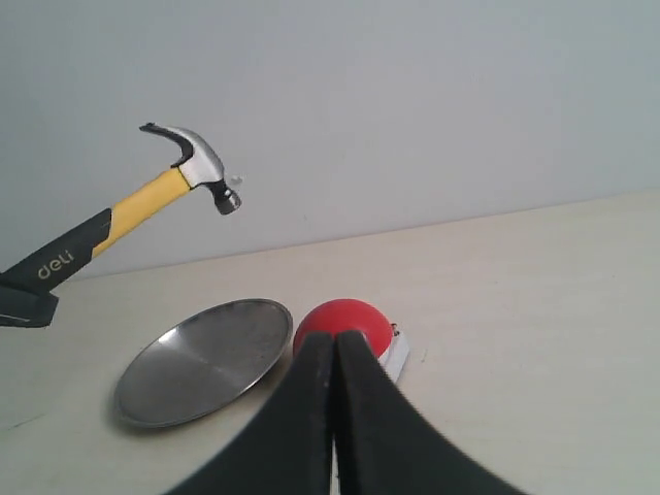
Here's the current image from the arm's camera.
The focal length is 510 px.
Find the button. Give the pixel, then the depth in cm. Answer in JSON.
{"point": [347, 319], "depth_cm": 42.3}
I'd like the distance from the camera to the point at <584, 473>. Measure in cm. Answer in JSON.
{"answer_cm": 31.6}
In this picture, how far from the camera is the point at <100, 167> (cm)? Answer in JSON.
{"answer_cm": 80.6}
